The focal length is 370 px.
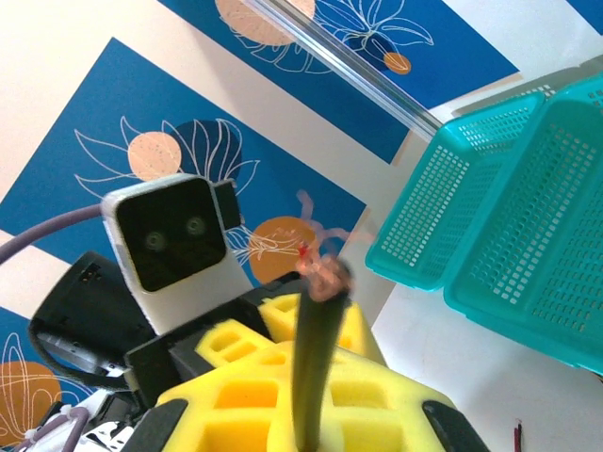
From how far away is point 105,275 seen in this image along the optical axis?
0.709 ft

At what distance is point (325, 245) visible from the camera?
82.0 centimetres

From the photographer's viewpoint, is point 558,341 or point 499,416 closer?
point 558,341

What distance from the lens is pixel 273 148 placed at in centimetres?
78.3

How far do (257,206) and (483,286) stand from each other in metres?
0.456

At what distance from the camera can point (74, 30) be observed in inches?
26.81

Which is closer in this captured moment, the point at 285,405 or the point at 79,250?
the point at 285,405

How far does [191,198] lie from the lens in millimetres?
157

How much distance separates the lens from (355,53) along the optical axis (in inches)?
30.60

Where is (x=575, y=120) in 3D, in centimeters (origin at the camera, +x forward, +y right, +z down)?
(50.9, 38.3, -14.7)

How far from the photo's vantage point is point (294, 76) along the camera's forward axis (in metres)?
0.787

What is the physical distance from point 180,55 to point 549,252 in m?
0.726

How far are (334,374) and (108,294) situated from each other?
18.1 cm

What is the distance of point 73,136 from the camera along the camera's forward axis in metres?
0.689

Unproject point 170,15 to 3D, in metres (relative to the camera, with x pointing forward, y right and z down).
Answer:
(0.720, -0.254, -0.413)

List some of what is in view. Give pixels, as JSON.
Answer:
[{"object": "black cable", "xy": [318, 330]}]

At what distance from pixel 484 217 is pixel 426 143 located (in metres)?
0.412

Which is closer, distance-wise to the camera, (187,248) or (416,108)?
(187,248)
